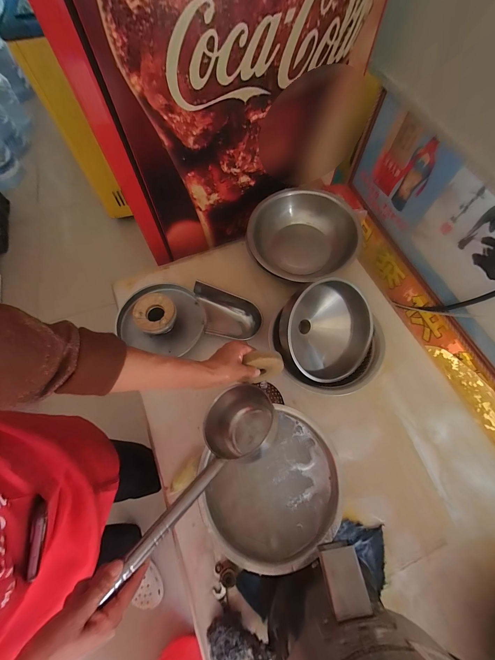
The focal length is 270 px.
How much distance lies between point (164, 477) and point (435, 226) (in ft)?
3.031

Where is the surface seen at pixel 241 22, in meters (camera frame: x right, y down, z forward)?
(-0.012, -0.582, 0.508)

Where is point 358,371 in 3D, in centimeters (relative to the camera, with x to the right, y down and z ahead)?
(28.3, 10.5, 68.5)

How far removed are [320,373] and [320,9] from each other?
0.779m

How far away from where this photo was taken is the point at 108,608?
0.325 meters

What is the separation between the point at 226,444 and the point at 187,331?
398mm

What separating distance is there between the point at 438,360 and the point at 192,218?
88.1cm

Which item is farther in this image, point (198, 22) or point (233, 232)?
point (233, 232)

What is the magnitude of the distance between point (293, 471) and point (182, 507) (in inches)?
11.06

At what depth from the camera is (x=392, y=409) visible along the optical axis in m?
0.722

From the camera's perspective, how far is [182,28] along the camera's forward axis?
490 mm

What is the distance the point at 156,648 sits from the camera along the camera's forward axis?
0.934 m

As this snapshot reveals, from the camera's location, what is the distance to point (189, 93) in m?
0.573

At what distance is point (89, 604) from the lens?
308 millimetres

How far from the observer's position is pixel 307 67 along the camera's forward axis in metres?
0.614

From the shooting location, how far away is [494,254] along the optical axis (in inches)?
22.60

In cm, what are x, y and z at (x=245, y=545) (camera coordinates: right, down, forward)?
(-0.4, 43.1, 53.9)

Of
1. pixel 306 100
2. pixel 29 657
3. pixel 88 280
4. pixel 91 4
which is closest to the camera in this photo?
pixel 29 657

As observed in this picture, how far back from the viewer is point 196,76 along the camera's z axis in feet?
1.821

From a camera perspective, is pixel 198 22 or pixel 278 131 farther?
pixel 278 131

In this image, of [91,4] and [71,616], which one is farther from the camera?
[91,4]

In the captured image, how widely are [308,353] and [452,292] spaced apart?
0.388 metres

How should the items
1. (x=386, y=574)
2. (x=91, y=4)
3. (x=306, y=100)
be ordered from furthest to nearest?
(x=306, y=100), (x=386, y=574), (x=91, y=4)
